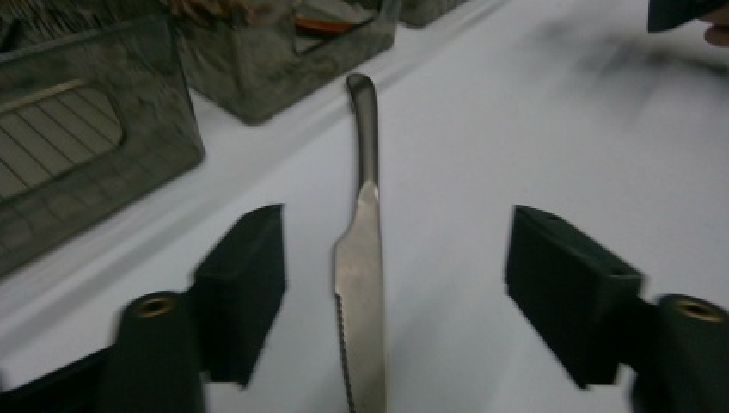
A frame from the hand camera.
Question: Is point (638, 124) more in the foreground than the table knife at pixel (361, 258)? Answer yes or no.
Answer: No

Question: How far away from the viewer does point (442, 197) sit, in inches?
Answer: Its depth is about 7.8 in.

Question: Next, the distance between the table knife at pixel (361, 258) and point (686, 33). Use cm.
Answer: Around 42.3 cm, point to point.

